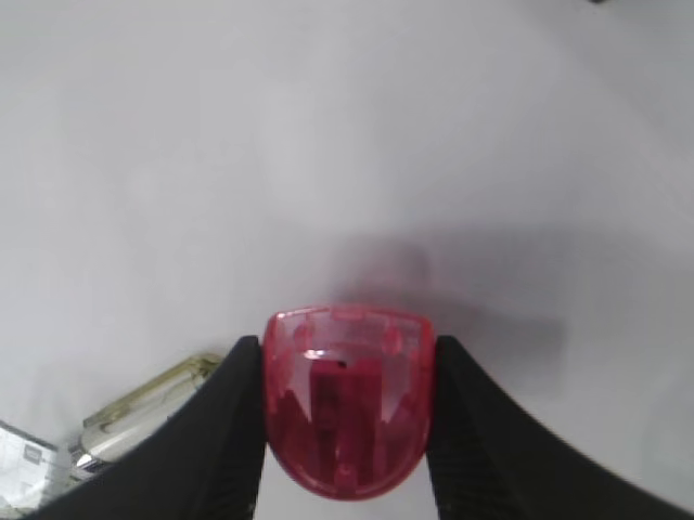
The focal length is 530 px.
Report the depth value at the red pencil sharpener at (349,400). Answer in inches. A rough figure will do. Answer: Roughly 4 in from the viewpoint.
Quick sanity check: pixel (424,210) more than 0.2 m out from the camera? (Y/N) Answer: N
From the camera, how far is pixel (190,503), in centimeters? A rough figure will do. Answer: The depth is 6 cm.
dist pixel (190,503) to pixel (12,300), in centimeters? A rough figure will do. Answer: Around 12 cm.
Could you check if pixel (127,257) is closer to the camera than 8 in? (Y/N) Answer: Y
